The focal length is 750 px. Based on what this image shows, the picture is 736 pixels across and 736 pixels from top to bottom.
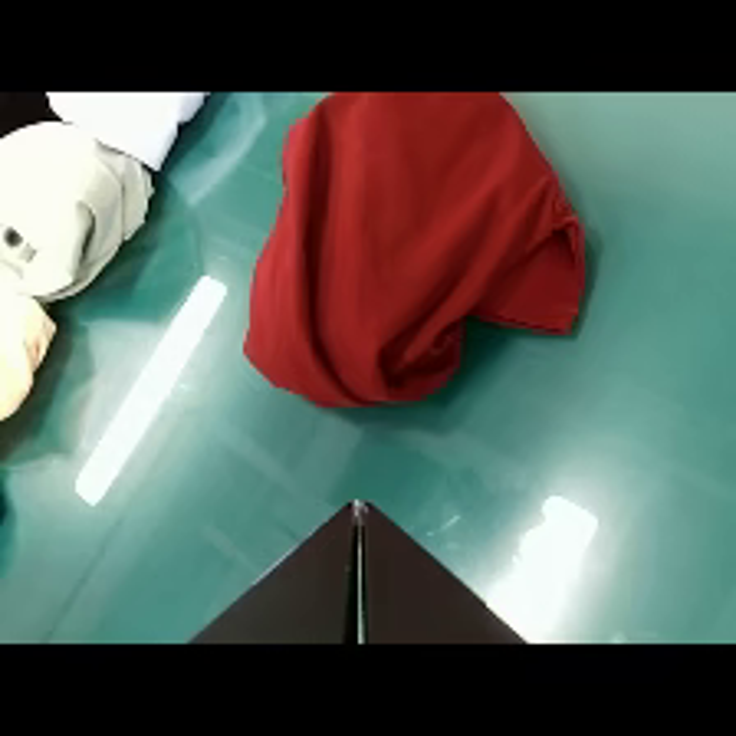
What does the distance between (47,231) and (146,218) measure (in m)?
0.097

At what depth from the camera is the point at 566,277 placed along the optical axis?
44.7 centimetres

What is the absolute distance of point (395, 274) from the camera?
1.348 feet

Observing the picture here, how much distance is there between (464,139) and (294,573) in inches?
13.99

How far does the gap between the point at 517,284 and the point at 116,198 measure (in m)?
0.446

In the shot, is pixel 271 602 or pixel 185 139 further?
pixel 185 139

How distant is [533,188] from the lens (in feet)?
1.397

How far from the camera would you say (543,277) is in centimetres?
45.1

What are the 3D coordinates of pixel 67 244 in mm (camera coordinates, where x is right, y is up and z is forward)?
(-237, 154, 708)

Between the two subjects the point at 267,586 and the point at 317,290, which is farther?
the point at 317,290

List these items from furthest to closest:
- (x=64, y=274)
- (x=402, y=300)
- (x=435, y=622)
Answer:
(x=64, y=274)
(x=402, y=300)
(x=435, y=622)

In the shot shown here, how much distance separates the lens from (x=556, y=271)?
448 millimetres

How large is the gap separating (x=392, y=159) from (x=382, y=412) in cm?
18.1

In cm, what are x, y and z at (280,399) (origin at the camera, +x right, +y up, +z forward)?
(-3.0, 0.7, 58.1)

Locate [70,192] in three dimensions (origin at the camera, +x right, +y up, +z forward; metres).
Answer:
(-0.233, 0.203, 0.705)

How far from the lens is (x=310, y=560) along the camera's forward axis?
13.5 cm

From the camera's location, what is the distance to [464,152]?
0.423m

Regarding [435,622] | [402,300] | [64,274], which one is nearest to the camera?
[435,622]

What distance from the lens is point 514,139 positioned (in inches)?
16.96

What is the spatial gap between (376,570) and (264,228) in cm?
56.5

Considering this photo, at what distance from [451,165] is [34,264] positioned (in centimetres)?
45.4

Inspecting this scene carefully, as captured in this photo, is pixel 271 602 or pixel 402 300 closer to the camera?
pixel 271 602

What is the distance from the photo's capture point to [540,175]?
16.97 inches
